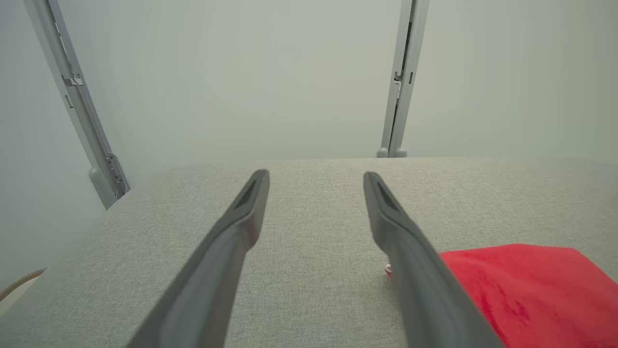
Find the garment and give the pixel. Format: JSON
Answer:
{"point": [526, 290]}
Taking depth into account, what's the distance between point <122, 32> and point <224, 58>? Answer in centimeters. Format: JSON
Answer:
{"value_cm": 29.8}
